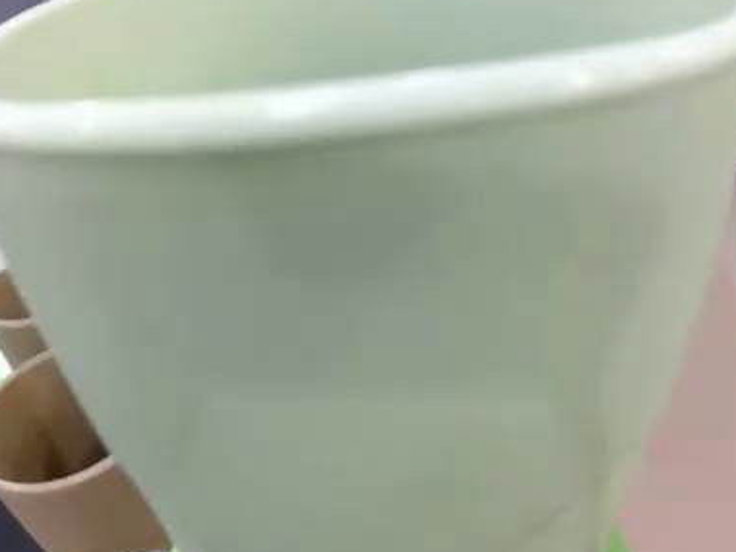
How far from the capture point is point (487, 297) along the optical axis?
4.9 cm

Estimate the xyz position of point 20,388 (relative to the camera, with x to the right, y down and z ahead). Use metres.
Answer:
(-0.153, 0.048, 0.277)

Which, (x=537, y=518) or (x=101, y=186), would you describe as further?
(x=537, y=518)

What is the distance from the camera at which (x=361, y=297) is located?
48mm

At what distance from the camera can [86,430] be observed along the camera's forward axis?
0.30 m

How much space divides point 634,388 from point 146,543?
0.800ft

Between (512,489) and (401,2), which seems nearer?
(512,489)

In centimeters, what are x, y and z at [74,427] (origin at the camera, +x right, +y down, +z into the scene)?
(-13.8, 7.0, 30.0)

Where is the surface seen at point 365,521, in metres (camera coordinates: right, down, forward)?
(0.000, 0.024, 0.064)

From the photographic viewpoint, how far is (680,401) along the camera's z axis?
434mm

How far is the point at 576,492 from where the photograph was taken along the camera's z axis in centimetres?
7.0

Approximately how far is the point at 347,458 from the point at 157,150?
30mm

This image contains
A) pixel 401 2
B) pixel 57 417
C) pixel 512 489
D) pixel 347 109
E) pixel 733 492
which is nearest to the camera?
pixel 347 109

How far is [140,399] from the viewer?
0.191 ft

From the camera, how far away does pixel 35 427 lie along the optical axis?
11.26 inches

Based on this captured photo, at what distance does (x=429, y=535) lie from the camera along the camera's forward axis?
0.07 m

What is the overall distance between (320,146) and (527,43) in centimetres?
6.6

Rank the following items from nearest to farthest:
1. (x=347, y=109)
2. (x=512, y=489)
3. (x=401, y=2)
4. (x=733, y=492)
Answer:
(x=347, y=109)
(x=512, y=489)
(x=401, y=2)
(x=733, y=492)

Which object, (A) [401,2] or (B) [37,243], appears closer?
(B) [37,243]

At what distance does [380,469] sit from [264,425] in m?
0.01

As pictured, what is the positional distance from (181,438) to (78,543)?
22.1 cm

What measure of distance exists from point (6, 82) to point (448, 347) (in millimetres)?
58

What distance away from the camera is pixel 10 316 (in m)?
0.34
